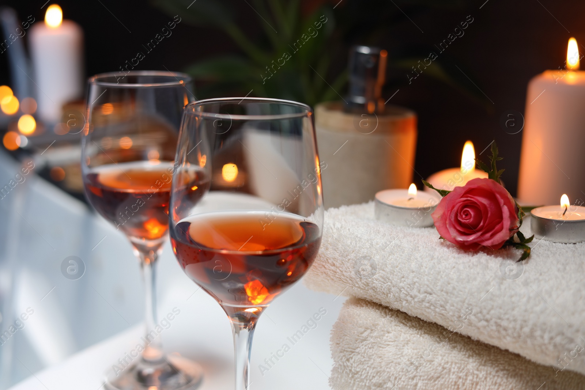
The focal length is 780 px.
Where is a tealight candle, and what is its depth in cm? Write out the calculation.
Pixel: (405, 207)
Endpoints: (374, 205), (436, 207)
Span in the image = sqrt((436 - 374)**2 + (207 - 205)**2) = 62 px
Actual span ~ 3.8 cm
Distance = focal length * actual span / span in the image = 780 * 3.8 / 62 = 47.8 cm
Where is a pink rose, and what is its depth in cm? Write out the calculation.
Pixel: (476, 215)
Endpoints: (433, 219), (517, 211)
Span in the image = sqrt((517 - 433)**2 + (219 - 211)**2) = 84 px
Actual span ~ 4.6 cm
Distance = focal length * actual span / span in the image = 780 * 4.6 / 84 = 42.7 cm
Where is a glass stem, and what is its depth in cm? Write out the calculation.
Pixel: (150, 306)
Endpoints: (147, 249), (153, 360)
Span in the image = sqrt((153 - 147)**2 + (360 - 249)**2) = 111 px
Actual span ~ 7.9 cm
Distance = focal length * actual span / span in the image = 780 * 7.9 / 111 = 55.5 cm
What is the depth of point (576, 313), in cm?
37.7
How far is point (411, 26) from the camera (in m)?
0.732
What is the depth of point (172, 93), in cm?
53.4
